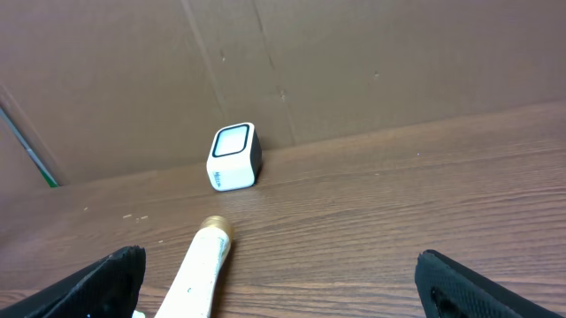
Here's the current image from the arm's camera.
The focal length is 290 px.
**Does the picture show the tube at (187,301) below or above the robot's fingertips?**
Below.

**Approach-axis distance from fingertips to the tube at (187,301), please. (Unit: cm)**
13.0 cm.

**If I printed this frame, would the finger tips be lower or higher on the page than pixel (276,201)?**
Lower.

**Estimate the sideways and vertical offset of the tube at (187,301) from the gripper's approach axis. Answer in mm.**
95 mm left and 182 mm down.

